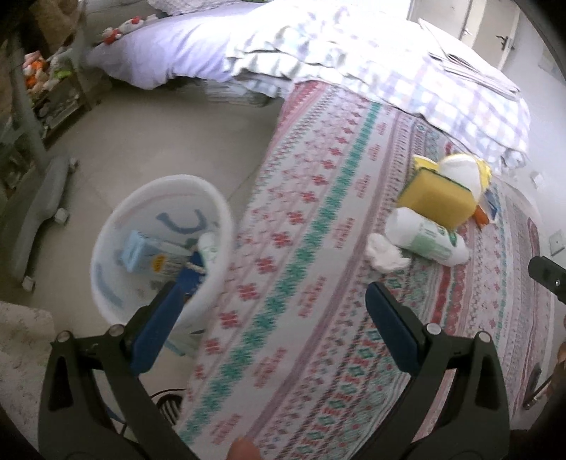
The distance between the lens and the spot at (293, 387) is 13.5 cm.
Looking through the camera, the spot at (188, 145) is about 68.8 cm away.
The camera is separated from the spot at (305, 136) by 26.7 cm.
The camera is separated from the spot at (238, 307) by 16.6 cm.
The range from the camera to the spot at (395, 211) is 18.8 cm.
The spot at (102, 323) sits 39.3 cm from the camera.
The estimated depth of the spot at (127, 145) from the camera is 69.4 cm.
